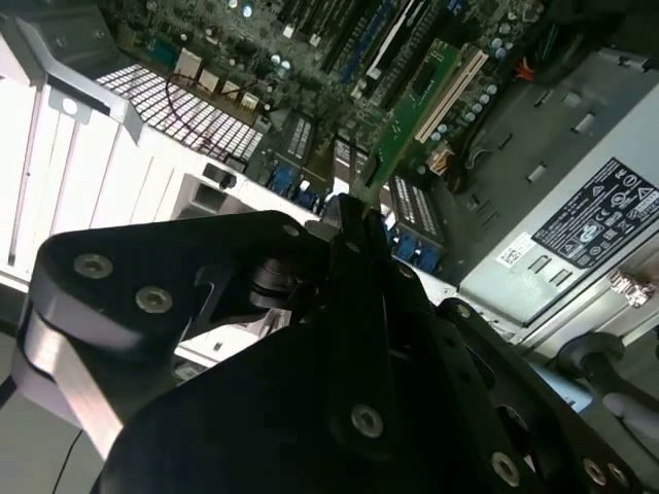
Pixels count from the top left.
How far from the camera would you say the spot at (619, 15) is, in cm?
22.2 cm.
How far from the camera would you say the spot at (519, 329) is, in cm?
29.6 cm.
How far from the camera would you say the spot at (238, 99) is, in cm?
35.3 cm.
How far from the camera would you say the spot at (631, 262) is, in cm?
45.9 cm.
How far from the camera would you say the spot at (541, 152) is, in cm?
27.0 cm.
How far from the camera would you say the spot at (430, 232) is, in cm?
32.2 cm.
